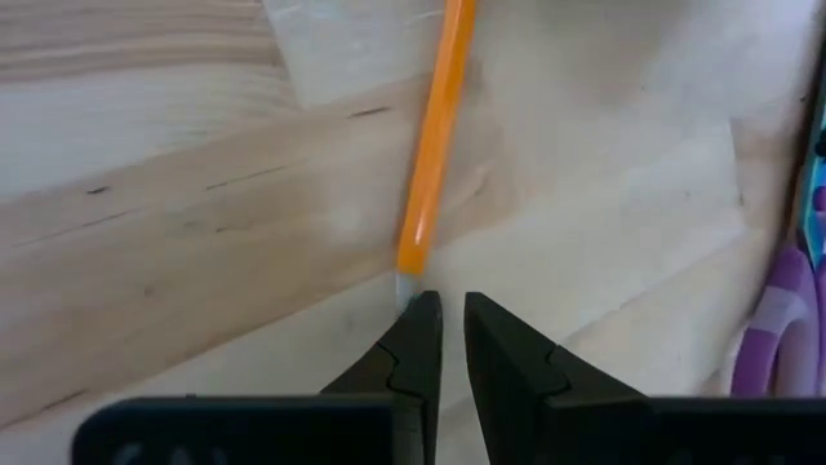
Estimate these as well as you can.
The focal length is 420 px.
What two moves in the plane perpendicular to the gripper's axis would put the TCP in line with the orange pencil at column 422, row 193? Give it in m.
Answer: 0.009 metres left, 0.030 metres up.
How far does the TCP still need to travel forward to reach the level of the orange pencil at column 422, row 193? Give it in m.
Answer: About 0.005 metres.
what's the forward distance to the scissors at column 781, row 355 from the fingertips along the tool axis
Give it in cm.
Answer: About 4.2 centimetres.
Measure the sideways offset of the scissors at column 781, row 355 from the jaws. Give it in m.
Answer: 0.135 metres right.
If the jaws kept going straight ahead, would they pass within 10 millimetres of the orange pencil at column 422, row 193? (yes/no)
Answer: No.
